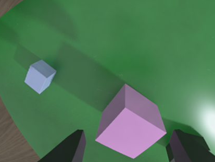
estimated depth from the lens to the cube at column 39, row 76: 0.152 m
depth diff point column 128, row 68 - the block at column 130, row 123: 0.038 m
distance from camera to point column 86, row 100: 0.190 m
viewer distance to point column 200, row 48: 0.141 m
